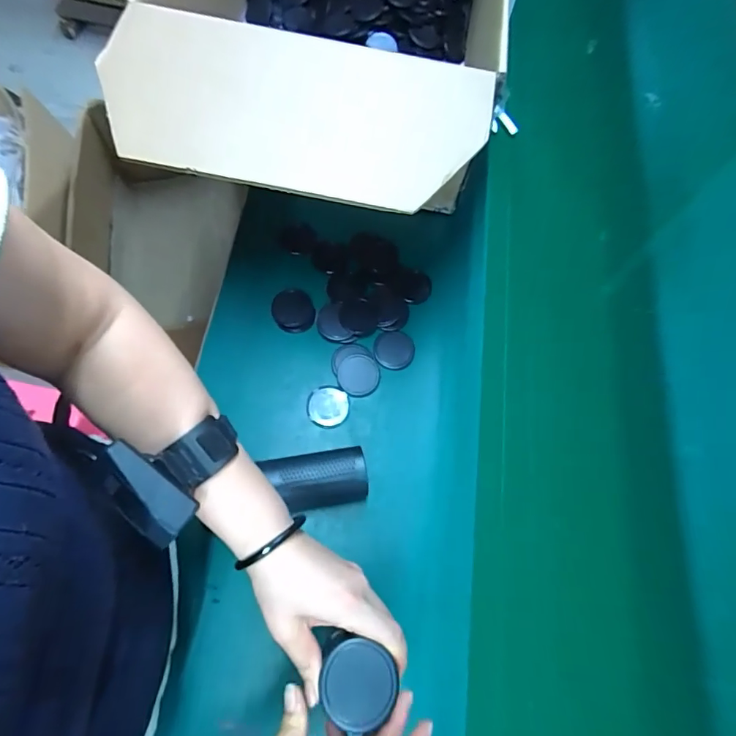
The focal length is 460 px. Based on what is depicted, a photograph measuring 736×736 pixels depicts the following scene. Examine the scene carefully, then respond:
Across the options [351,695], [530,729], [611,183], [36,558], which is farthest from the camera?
[611,183]

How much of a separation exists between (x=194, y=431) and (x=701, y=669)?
65.0 centimetres

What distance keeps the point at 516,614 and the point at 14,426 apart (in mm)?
645

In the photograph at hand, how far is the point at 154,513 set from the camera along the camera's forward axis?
288mm

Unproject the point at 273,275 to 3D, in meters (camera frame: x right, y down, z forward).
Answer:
(-0.124, -0.122, 0.609)

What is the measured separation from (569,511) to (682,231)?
83.2 centimetres

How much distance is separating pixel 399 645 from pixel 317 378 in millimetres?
312

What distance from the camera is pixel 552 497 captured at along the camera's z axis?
0.680 m

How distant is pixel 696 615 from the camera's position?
23.10 inches

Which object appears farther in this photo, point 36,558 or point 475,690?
point 475,690

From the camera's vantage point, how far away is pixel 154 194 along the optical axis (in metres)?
1.305

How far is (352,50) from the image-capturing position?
0.469 meters

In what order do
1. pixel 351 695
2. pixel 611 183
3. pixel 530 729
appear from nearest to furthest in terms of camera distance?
pixel 351 695, pixel 530 729, pixel 611 183

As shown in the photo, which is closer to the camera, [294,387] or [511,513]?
[294,387]

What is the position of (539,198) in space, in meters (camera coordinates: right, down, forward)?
(0.476, -0.470, 1.286)

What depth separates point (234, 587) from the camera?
47.6 cm

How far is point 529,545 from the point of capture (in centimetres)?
67.0

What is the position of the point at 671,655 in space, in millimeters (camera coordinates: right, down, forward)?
(373, 353, 571)

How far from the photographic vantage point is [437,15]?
0.771 metres

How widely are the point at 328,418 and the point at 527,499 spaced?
341 millimetres

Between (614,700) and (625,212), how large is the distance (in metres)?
1.106

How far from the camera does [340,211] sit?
0.654 meters

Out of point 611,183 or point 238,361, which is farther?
point 611,183
